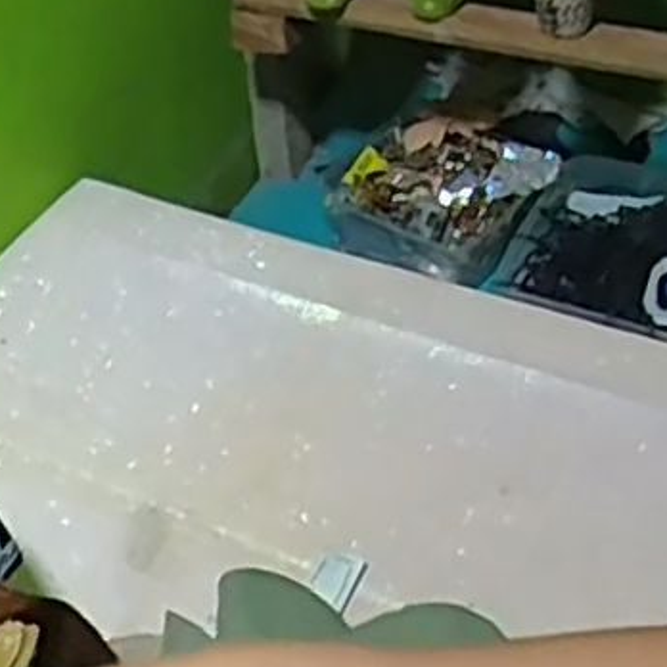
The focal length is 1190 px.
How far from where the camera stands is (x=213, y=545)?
2.303ft

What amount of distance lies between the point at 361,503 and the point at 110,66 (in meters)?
0.45

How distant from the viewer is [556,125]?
1159 millimetres

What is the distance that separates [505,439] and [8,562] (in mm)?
326

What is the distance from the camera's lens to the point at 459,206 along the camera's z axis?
3.234 feet

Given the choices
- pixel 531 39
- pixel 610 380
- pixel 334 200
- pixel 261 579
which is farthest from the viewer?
pixel 334 200

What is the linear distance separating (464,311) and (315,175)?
372 mm

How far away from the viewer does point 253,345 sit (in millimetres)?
797

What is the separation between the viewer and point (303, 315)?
0.81 metres

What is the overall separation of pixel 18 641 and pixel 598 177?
0.66m

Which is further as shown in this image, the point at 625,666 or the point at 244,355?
the point at 244,355

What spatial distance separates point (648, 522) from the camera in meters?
0.71

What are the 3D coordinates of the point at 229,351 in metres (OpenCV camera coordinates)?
(-0.070, 0.012, 0.795)

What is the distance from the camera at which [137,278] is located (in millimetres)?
856

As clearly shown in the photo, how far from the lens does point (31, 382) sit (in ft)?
2.61

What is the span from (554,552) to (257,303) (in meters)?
0.25

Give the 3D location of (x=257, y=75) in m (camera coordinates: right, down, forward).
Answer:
(-0.067, -0.231, 1.056)

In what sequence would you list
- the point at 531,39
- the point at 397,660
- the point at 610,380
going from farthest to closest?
the point at 531,39 → the point at 610,380 → the point at 397,660

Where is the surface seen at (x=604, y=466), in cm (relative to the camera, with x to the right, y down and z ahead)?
(15.7, 7.6, 72.8)

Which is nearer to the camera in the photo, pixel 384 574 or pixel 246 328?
pixel 384 574

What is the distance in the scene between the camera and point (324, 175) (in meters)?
1.12

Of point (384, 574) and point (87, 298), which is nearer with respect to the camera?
point (384, 574)

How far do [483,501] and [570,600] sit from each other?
73mm
